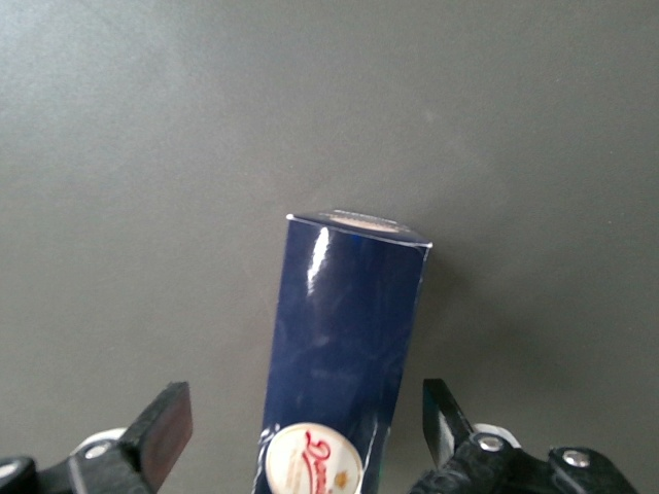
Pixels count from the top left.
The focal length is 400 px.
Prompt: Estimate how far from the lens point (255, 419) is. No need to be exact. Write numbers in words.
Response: twenty-five centimetres

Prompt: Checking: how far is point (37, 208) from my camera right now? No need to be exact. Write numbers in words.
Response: twenty-five centimetres

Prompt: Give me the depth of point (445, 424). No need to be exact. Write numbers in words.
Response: eleven centimetres

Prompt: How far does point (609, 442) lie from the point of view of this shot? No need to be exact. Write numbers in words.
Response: twenty-three centimetres

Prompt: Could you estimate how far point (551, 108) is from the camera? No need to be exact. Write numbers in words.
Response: twenty-two centimetres

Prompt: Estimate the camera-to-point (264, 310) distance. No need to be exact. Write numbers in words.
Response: twenty-five centimetres

